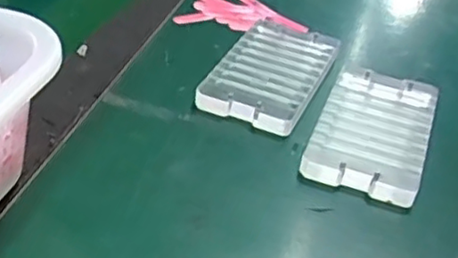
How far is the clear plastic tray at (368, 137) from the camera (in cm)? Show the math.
Edges: (407, 79), (371, 199)
Actual size ≈ 7.9 cm
Size in pixels = √((407 - 371)² + (199 - 79)²) = 125 px
Focal length ≈ 640 px
Distance = focal length · actual size / size in pixels = 640 · 7.9 / 125 = 40.4 cm
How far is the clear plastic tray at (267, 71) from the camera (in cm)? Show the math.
Edges: (195, 106), (340, 43)
Actual size ≈ 11.0 cm
Size in pixels = √((340 - 195)² + (106 - 43)²) = 158 px
Distance = focal length · actual size / size in pixels = 640 · 11.0 / 158 = 44.6 cm
